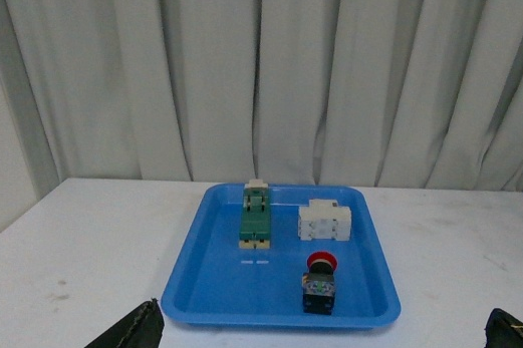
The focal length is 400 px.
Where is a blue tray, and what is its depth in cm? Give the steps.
Position in the image: (222, 285)
Edge pixels: (180, 254), (383, 258)
Span in pixels = sqrt((383 - 180)**2 + (258 - 254)**2) = 203 px
Physical span ~ 25.5 cm
Depth = focal length * physical span / span in pixels = 400 * 25.5 / 203 = 50.2 cm
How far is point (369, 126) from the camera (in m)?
0.672
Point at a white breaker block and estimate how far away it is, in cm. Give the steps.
Position in the image: (324, 220)
Edge pixels: (299, 220), (350, 220)
Span in pixels = 350 - 299 = 51 px
Physical span ~ 7.3 cm
Depth = focal length * physical span / span in pixels = 400 * 7.3 / 51 = 57.3 cm
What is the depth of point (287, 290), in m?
0.497
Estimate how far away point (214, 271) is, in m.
0.528
